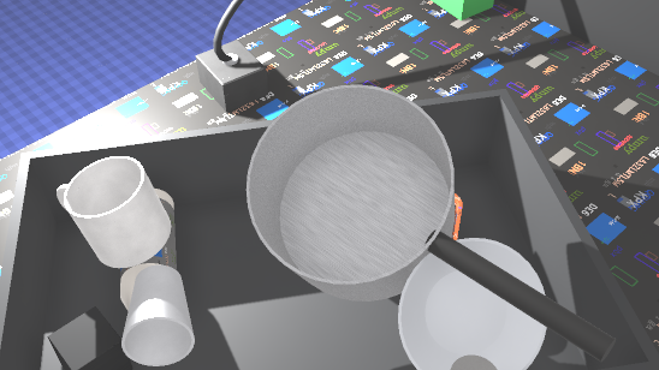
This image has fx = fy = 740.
Q1. Which object lies further away from the lens, the plate seen at <467, 316> or the spot at pixel <560, 284>?
A: the plate seen at <467, 316>
B: the spot at pixel <560, 284>
A1. B

Q2. How far into the scene is the block seen at <90, 352>, counting from the camera?
A: 36.6 centimetres
B: 75.1 centimetres
C: 107.6 centimetres
D: 52.4 centimetres
A2. B

Q3. I'd like to know the distance between the plate seen at <467, 316> and the spot at pixel <560, 284>.
A: 34.3 centimetres
B: 16.5 centimetres
A3. B

Q4. Which of the cup seen at <158, 303> and the spot at pixel <534, 156> is the camera farther from?
A: the spot at pixel <534, 156>
B: the cup seen at <158, 303>
A4. A

Q5. Estimate the distance that separates the block seen at <90, 352> and the spot at pixel <111, 130>.
A: 42.1 centimetres
B: 21.0 centimetres
A5. A

